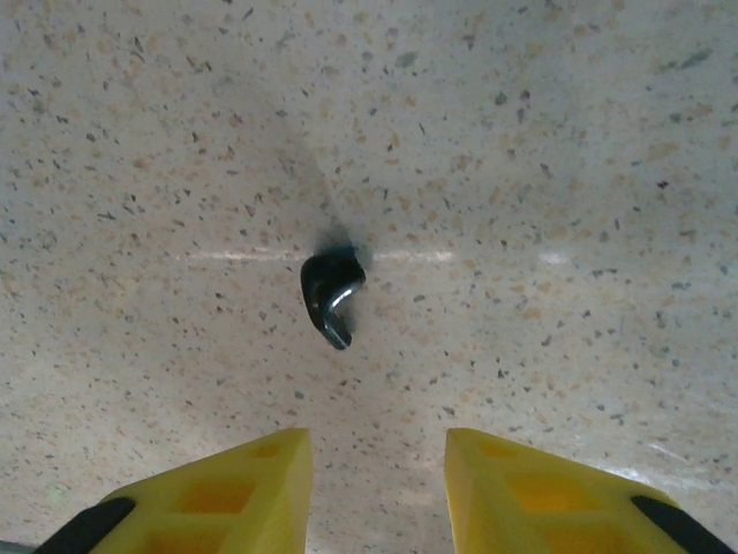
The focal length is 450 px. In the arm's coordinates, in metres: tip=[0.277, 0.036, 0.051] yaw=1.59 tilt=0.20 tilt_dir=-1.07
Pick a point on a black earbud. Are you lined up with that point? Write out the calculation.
Black earbud: pixel (331, 293)
Going straight down, the gripper lands at: (402, 326)
Error right in the picture ~ -0.017 m
Error up in the picture ~ 0.016 m
Picture right, in the arm's axes = (cos(yaw), sin(yaw)) = (cos(1.59), sin(1.59)) = (-0.019, 1.000)
Picture up, in the arm's axes = (-sin(yaw), cos(yaw)) = (-1.000, -0.019)
Move = error right * picture right + error up * picture up = -0.017 * (-0.019, 1.000) + 0.016 * (-1.000, -0.019) = (-0.016, -0.017) m
Target = tip + move = (0.277, 0.036) + (-0.016, -0.017) = (0.261, 0.019) m
Distance to move = sqrt((-0.016)**2 + (-0.017)**2) = 0.023 m
Lined up (within 0.02 m)? 0.023 >= 0.02, so no
